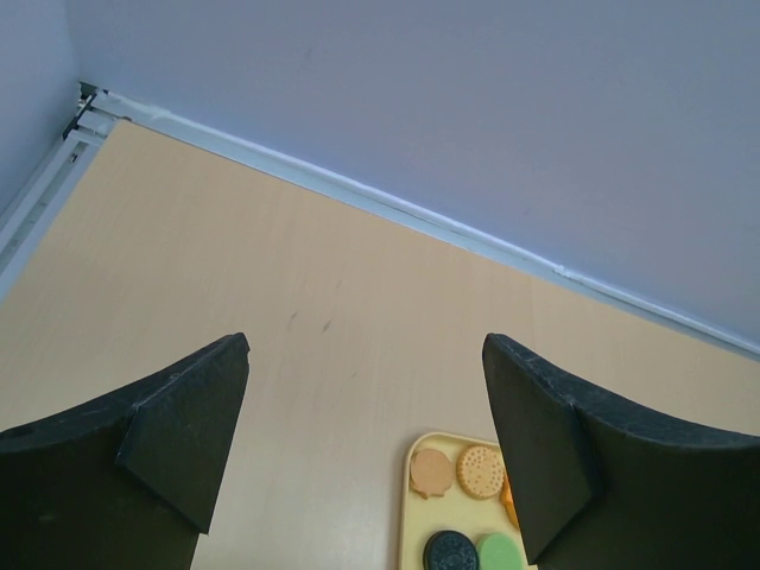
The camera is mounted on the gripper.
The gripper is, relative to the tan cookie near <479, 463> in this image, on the left.
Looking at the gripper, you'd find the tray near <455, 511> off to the right in this shot.
